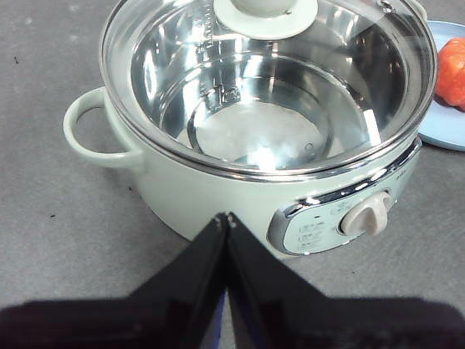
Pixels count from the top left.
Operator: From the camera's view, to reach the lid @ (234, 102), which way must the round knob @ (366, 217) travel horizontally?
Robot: Left
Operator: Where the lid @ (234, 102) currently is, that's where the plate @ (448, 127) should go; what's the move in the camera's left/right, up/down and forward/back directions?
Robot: Left by 22.6 cm / up by 2.2 cm / back by 4.1 cm
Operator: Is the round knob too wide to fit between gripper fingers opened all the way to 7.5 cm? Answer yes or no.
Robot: No
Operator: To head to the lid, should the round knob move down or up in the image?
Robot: Up
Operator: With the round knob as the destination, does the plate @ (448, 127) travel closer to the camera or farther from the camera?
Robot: Closer
